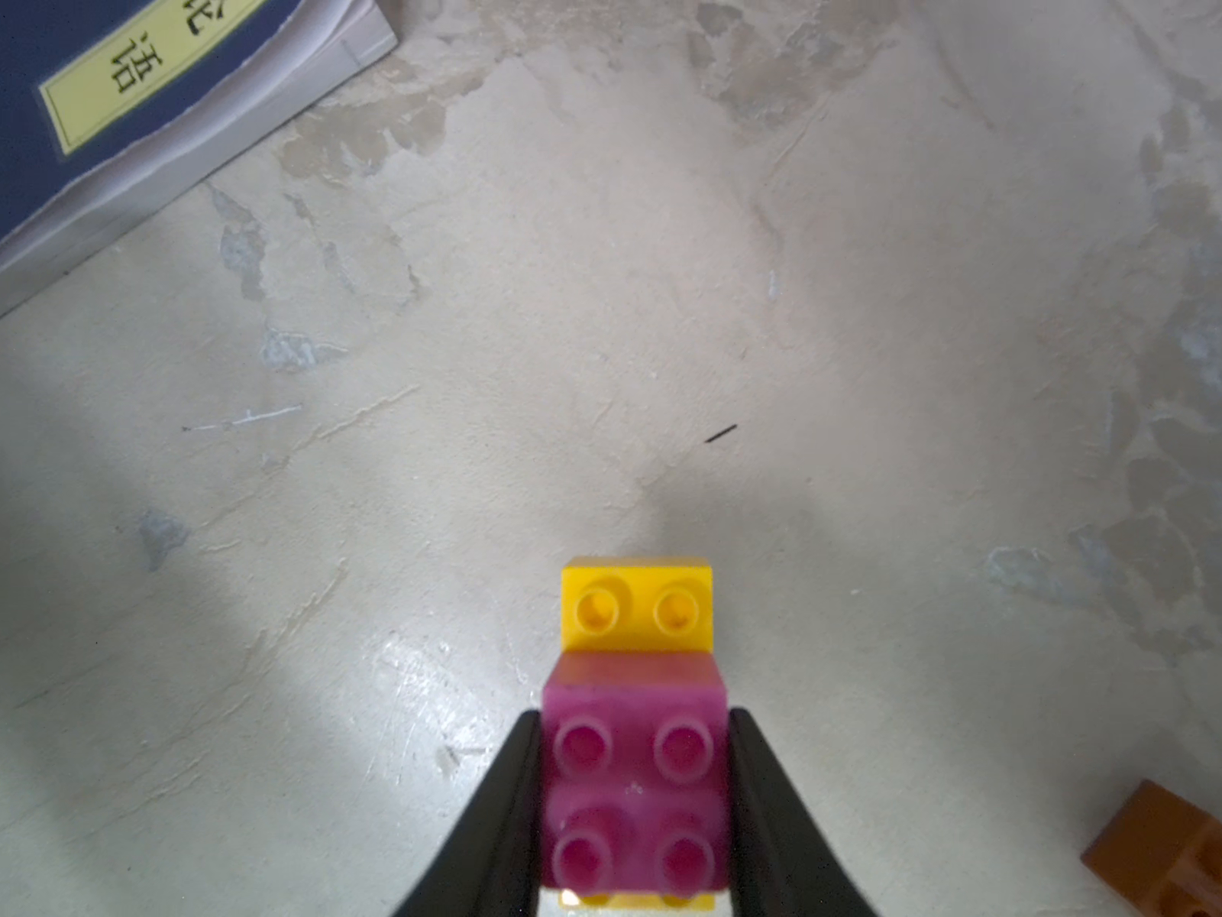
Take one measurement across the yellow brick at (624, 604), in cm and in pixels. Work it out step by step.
Actual size: about 3.1 cm
Edge pixels: (562, 604), (712, 605)
Size in the image = sqrt((712 - 562)^2 + (605 - 604)^2) = 150 px
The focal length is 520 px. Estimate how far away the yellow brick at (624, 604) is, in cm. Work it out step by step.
Depth = focal length * actual size / size in the image = 520 * 3.1 / 150 = 10.7 cm
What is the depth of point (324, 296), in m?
0.17
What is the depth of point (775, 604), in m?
0.17
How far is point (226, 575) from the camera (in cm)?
16.9
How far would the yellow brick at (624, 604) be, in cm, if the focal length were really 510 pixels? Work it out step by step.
Depth = focal length * actual size / size in the image = 510 * 3.1 / 150 = 10.5 cm
